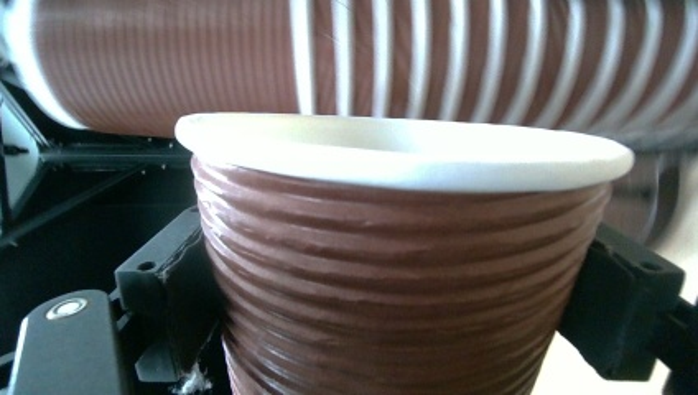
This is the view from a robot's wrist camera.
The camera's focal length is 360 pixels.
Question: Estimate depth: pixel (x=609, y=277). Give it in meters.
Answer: 0.068 m

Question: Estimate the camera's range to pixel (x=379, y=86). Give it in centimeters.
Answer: 13.3 cm

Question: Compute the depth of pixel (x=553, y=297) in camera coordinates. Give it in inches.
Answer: 2.4 in

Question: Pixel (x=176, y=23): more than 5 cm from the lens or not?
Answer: Yes

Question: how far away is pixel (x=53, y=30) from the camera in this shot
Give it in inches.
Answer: 5.3 in

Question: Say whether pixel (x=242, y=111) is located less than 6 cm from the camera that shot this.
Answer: No

